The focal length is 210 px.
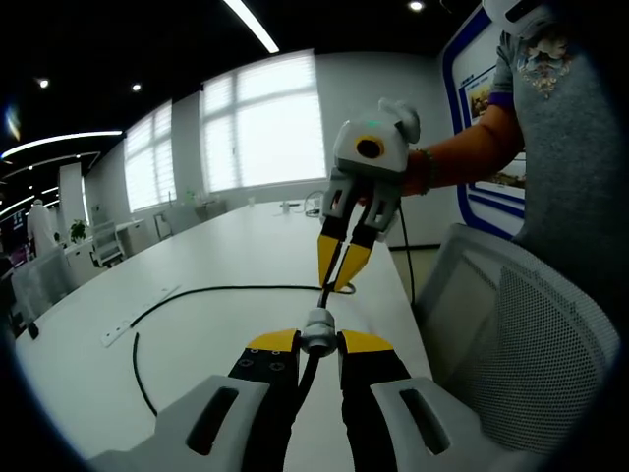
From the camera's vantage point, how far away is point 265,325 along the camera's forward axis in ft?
1.116

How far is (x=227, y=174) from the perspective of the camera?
9.106ft

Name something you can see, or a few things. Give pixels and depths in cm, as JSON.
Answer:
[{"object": "gland", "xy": [317, 329], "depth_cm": 10.6}]

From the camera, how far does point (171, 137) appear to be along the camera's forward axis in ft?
9.052

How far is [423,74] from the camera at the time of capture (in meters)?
1.750

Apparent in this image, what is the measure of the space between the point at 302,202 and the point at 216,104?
7.731 ft

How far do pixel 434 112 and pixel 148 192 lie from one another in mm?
5099

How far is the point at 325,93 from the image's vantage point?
214.9 centimetres

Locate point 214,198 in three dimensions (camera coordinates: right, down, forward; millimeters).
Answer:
(-1552, -598, 2863)

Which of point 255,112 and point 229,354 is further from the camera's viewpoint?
point 255,112

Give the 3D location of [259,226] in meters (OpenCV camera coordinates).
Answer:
(-0.307, -0.058, 1.095)

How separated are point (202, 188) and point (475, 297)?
11.266ft

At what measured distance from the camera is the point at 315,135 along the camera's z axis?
7.767 feet

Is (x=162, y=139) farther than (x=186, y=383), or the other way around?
(x=162, y=139)

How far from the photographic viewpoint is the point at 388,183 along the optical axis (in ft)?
0.707

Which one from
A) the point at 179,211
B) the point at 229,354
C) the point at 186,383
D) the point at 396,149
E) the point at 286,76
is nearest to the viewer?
the point at 396,149

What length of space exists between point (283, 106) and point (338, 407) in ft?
9.588

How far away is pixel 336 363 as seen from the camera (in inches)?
9.88
